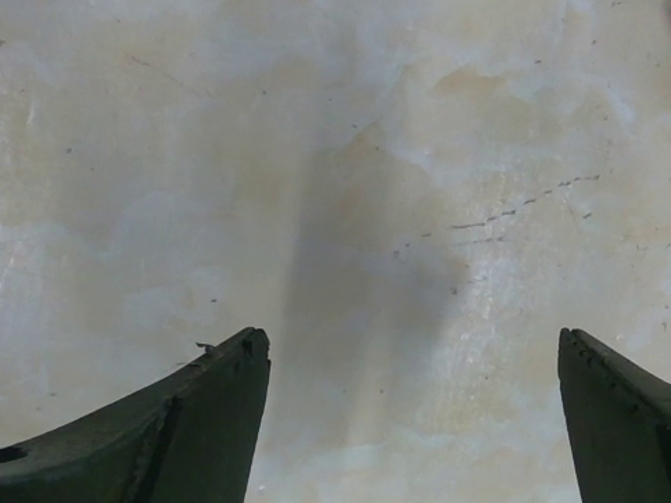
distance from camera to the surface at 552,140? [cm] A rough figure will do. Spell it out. Seventeen centimetres
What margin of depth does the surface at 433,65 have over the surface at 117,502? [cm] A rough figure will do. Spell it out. Nine centimetres
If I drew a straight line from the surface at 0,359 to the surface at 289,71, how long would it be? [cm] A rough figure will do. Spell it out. Eleven centimetres
